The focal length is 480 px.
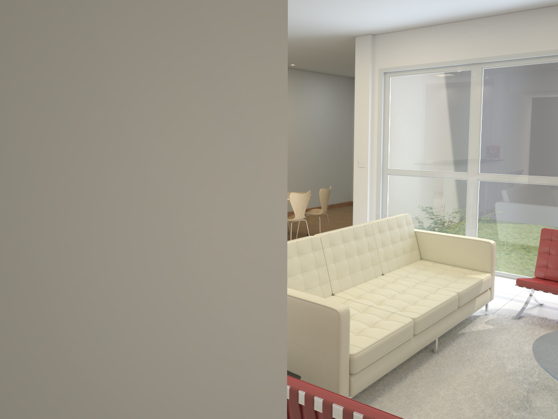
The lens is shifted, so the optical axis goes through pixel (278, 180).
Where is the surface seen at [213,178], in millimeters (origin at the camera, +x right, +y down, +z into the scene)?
(-29, -1, 216)

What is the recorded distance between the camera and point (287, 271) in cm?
363

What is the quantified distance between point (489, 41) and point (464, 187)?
183 centimetres

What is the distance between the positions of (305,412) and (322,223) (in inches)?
312

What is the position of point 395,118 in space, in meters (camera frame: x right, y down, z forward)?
(1.66, -0.89, 6.87)

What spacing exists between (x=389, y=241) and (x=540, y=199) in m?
2.24

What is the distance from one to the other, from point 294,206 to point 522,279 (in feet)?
11.5

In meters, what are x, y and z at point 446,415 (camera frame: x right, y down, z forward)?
(1.04, 1.46, 3.00)

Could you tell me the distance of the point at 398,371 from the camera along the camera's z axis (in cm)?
357

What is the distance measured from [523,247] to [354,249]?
109 inches

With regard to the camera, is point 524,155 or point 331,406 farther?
point 524,155

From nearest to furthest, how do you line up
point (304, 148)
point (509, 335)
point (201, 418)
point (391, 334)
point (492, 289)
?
point (201, 418), point (391, 334), point (509, 335), point (492, 289), point (304, 148)

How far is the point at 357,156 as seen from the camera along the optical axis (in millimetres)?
7158

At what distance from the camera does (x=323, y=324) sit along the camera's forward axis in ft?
9.43

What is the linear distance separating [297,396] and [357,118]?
18.7 ft

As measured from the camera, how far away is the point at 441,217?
650cm

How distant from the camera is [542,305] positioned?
5.00 meters

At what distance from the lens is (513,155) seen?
5.83 meters

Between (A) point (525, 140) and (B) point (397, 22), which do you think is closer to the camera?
(A) point (525, 140)

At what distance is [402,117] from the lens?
22.3 ft

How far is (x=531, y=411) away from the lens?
9.99ft

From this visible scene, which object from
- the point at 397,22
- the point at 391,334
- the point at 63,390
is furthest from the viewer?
the point at 397,22
